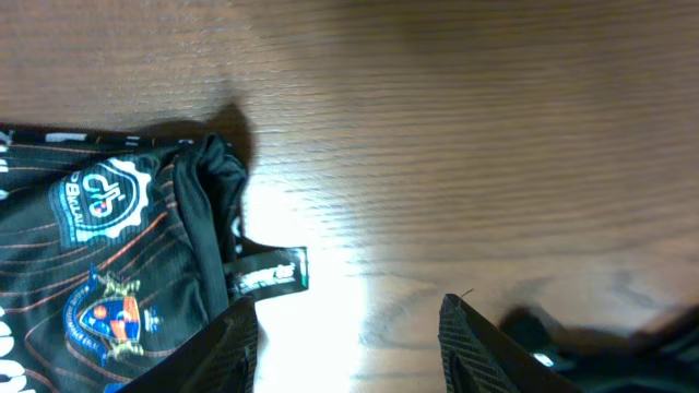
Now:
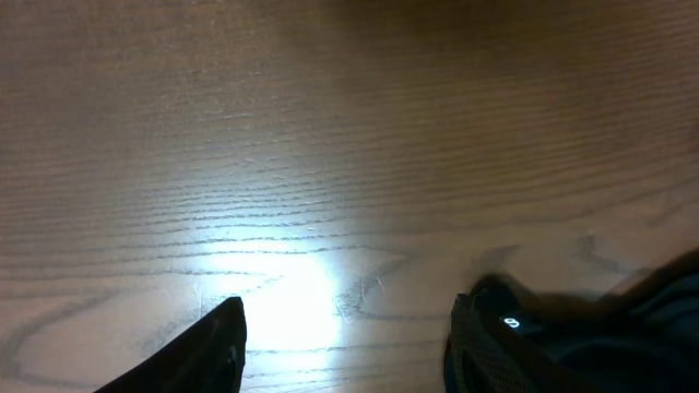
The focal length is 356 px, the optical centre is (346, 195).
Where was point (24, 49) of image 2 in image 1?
[34, 47]
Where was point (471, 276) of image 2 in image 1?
[501, 307]
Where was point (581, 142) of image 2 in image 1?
[628, 173]
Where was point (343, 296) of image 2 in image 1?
[367, 324]
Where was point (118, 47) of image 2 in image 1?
[140, 49]
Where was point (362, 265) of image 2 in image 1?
[388, 293]
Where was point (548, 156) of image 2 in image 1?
[593, 187]
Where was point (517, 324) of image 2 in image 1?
[548, 361]
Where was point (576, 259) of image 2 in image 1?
[609, 293]
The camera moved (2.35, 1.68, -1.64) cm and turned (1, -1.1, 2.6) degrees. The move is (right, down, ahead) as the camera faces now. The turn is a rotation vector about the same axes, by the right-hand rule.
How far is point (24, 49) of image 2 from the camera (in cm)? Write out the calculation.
Match in image 1: (34, 47)
Lens distortion: small
With the camera's turn undone = (34, 47) rotated by (-1, 1.1, -2.6) degrees = (42, 70)
Shift in y = 70 − 49 = 21 px
Pixels from centre = 70 − 195 = -125 px
Depth = (focal length × move down − pixels from centre × move ahead) ÷ shift = (356 × 1.68 − (-125) × (-1.64)) ÷ 21 = (598.08 − 205) ÷ 21 = 393.08 ÷ 21 = 18.7 cm
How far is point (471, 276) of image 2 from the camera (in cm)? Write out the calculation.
Match in image 1: (501, 307)
Lens distortion: small
With the camera's turn undone = (501, 307) rotated by (-1, 1.1, -2.6) degrees = (515, 307)
Shift in x = 515 − 471 = 44 px
Pixels from centre = 515 − 346 = 169 px
Depth = (focal length × move right − pixels from centre × move ahead) ÷ shift = (356 × 2.35 − 169 × (-1.64)) ÷ 44 = (836.6 − (-277.16)) ÷ 44 = 1113.76 ÷ 44 = 25.3 cm
